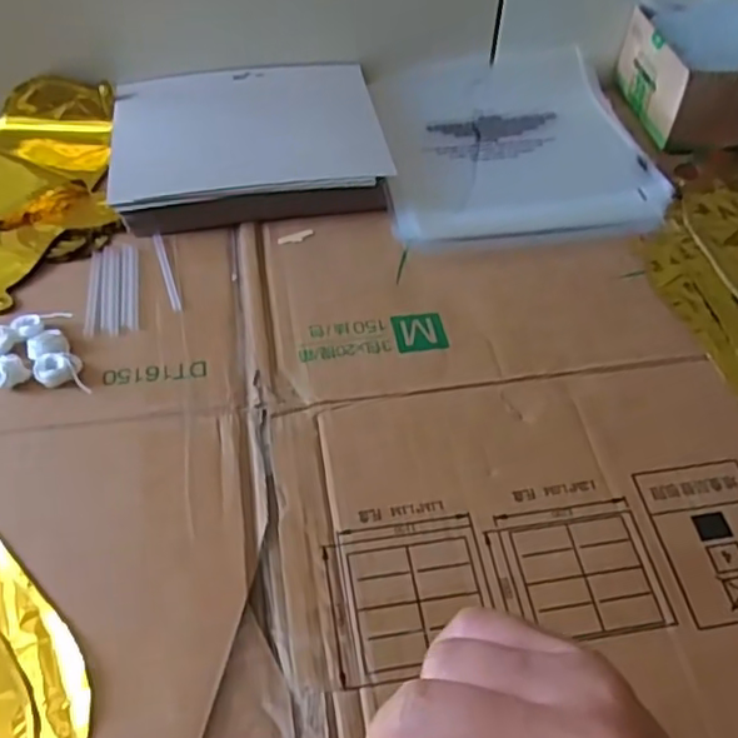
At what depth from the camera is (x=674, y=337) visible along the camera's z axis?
498 millimetres

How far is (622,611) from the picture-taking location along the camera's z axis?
1.248 feet

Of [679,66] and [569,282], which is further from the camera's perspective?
[679,66]

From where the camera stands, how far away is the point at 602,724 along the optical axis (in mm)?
176

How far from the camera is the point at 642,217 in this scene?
0.573 meters

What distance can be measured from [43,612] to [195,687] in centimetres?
8.6

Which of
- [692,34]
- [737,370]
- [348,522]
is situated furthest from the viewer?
[692,34]

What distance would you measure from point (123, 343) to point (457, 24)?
429mm

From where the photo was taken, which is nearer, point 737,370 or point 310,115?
point 737,370

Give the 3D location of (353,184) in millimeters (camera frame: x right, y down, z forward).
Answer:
(-12, -139, 560)

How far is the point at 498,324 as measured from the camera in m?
0.502

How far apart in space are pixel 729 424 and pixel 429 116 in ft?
1.185

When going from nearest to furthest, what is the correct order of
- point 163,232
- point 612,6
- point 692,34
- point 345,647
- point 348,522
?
point 345,647 < point 348,522 < point 163,232 < point 692,34 < point 612,6

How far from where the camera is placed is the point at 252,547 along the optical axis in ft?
1.303

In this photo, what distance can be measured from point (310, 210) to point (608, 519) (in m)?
0.316

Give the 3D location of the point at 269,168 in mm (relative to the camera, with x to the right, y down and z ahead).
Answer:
(-77, -155, 573)

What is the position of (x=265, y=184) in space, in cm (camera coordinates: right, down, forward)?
(-7.9, -14.1, 56.8)

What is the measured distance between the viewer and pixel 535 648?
8.12 inches

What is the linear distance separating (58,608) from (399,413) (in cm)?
21.2

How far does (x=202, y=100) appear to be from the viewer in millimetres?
625

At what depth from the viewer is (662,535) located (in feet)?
1.334

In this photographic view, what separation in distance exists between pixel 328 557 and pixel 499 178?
13.94 inches

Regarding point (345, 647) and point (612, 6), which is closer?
point (345, 647)
